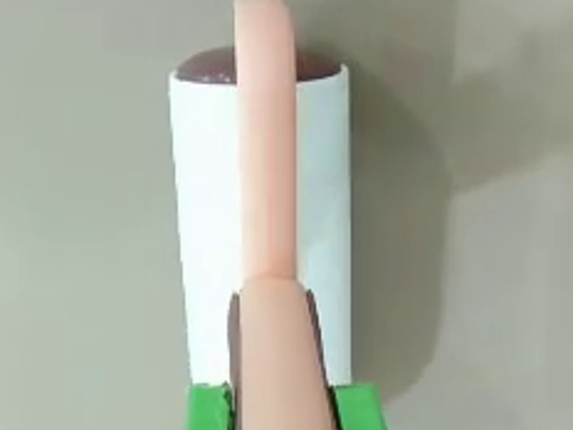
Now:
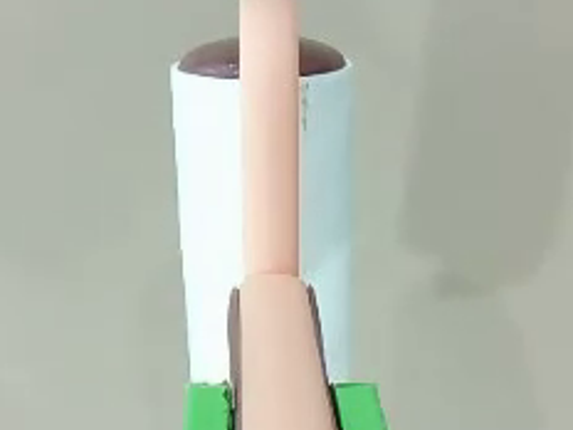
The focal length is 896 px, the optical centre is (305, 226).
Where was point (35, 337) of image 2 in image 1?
out of view
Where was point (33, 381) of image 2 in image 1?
out of view
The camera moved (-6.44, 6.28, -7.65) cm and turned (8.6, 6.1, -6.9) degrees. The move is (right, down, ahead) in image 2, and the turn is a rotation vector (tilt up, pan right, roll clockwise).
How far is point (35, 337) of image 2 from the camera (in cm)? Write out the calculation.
Same point in image 1: out of view, so can't triangulate
Estimated depth ≈ 39.7 cm
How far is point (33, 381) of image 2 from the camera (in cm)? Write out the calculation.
Same point in image 1: out of view, so can't triangulate
Estimated depth ≈ 40.0 cm
